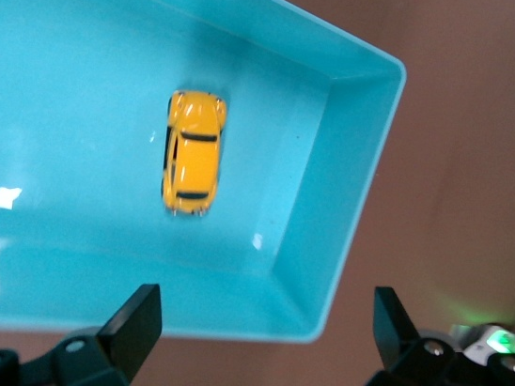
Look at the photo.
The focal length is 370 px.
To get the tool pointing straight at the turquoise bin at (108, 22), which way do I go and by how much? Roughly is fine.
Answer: 14 cm left; 16 cm up.
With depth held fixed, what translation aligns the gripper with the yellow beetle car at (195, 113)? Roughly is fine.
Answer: 7 cm left; 8 cm up.
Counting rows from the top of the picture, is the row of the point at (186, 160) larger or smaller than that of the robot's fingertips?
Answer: Smaller.
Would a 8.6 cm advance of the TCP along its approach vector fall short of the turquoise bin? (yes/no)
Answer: Yes.
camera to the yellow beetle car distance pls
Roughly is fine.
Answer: 31 cm.
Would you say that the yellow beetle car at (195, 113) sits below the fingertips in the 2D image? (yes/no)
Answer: No.
